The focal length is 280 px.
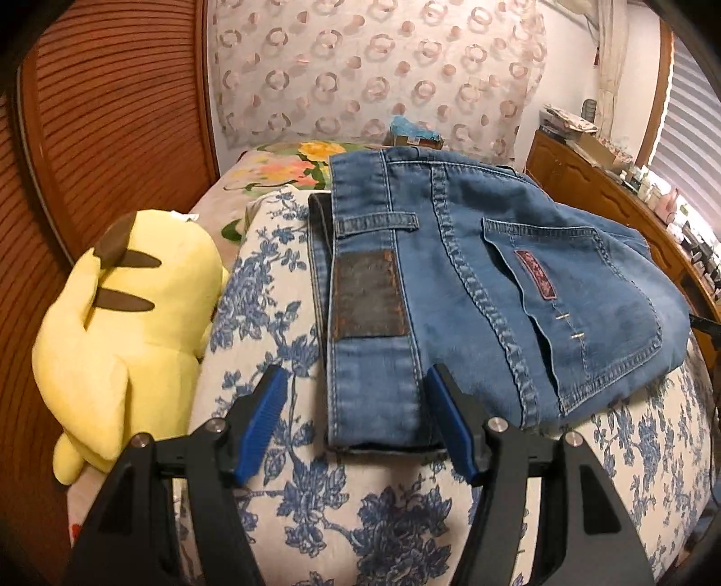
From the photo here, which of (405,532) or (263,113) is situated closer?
(405,532)

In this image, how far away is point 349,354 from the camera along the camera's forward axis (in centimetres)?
13.1

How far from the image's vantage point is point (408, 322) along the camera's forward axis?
144 millimetres

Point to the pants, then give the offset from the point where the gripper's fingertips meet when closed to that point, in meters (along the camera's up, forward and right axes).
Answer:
(473, 280), offset (0.047, 0.031, 0.072)

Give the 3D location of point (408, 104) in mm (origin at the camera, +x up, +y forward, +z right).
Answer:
(1304, 1498, 333)

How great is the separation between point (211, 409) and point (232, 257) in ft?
1.41

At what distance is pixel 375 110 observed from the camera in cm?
153.0

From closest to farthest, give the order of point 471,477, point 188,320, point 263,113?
point 471,477 < point 188,320 < point 263,113

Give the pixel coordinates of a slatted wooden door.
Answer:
(117,117)

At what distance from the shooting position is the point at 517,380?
118 millimetres

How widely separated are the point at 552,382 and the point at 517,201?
5.78 inches

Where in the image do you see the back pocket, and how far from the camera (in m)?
(572, 316), 0.145 m

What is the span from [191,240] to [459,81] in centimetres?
193.0

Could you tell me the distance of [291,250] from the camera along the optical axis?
7.66 inches

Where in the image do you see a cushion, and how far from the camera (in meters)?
(370, 510), 0.094 meters

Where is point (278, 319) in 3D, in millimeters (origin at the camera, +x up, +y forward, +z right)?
(-12, 156, -46)

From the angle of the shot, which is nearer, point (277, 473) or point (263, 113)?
point (277, 473)

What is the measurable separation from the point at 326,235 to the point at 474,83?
1.98m

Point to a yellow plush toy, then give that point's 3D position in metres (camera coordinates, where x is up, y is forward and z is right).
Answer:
(122, 325), at (-0.031, 0.239, -0.280)

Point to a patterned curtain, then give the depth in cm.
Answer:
[374, 68], 130.1 cm

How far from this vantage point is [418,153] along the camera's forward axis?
18.9 centimetres

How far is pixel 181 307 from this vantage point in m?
0.31

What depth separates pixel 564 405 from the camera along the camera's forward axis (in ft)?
0.37
